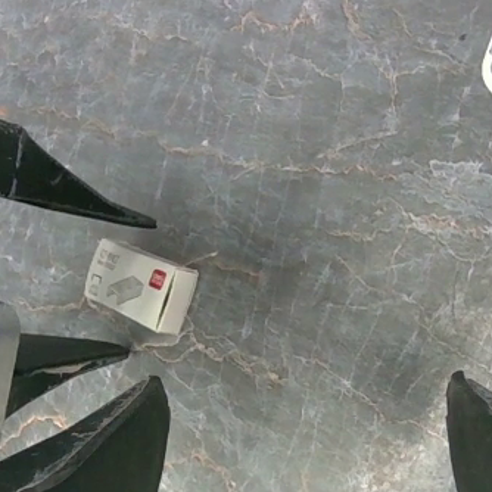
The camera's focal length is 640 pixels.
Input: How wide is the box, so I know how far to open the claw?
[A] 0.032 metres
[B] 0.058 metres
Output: A
